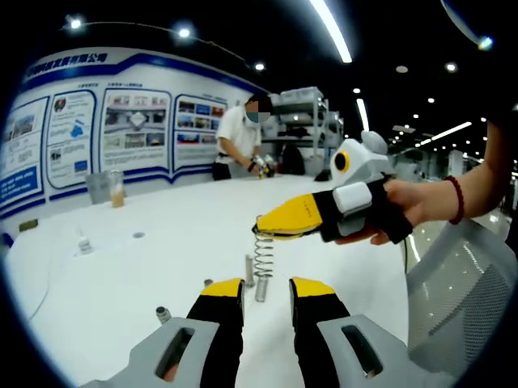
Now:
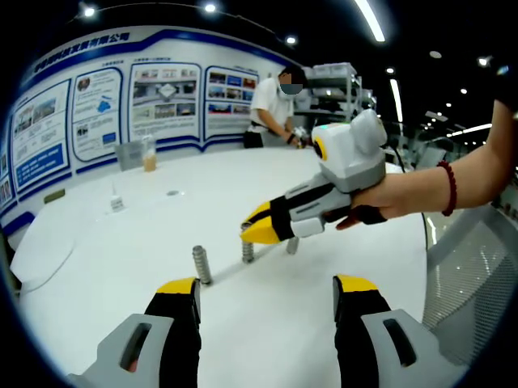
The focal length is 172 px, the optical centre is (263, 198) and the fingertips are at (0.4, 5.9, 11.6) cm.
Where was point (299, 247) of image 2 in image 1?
[268, 291]
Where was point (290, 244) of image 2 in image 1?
[258, 291]
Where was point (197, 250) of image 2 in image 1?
[160, 312]
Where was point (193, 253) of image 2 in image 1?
[157, 314]
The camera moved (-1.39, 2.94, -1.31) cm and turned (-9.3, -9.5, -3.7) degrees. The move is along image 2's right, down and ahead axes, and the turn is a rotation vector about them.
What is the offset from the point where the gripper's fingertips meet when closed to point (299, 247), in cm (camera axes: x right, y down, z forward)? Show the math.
In image 1: (268, 291)
Lens distortion: too large to triangulate
Estimated depth ≈ 26.2 cm
Right of the camera ≈ 5.8 cm
Down from the camera ≈ 7.8 cm
Offset = (right, down, depth) − fingertips = (5.8, 7.8, 26.2) − (0.4, 5.9, 11.6) = (5.4, 1.9, 14.6) cm
Between the fingers? no
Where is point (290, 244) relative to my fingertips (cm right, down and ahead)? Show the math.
In image 1: (258, 291)
Lens distortion: too large to triangulate
Estimated depth ≈ 25.3 cm
Right of the camera ≈ 4.1 cm
Down from the camera ≈ 7.1 cm
Offset = (right, down, depth) − fingertips = (4.1, 7.1, 25.3) − (0.4, 5.9, 11.6) = (3.7, 1.2, 13.7) cm
Between the fingers? no
